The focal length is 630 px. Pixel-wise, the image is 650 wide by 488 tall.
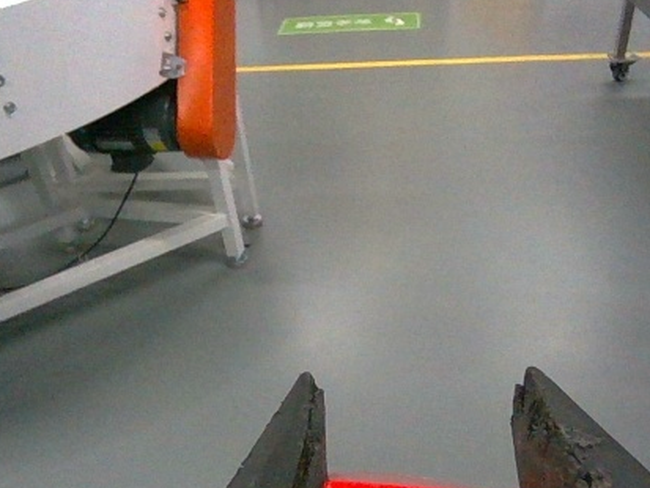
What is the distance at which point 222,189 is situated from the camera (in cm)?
171.8

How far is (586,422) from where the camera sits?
7.8cm

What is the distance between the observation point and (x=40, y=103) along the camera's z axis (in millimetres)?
1171

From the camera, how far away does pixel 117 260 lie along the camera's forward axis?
163.4 cm

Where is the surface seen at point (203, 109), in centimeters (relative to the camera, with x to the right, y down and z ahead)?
(-26.5, -29.2, 141.5)

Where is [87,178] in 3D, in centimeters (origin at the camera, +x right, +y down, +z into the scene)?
(-75.2, -20.3, 203.9)

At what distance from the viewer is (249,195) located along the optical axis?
196.0cm

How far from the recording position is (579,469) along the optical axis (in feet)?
0.231

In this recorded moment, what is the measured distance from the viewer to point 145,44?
1.329 m

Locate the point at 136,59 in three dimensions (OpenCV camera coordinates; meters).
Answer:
(-0.381, -0.371, 1.316)

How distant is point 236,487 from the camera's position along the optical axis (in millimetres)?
70

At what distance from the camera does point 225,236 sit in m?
1.807
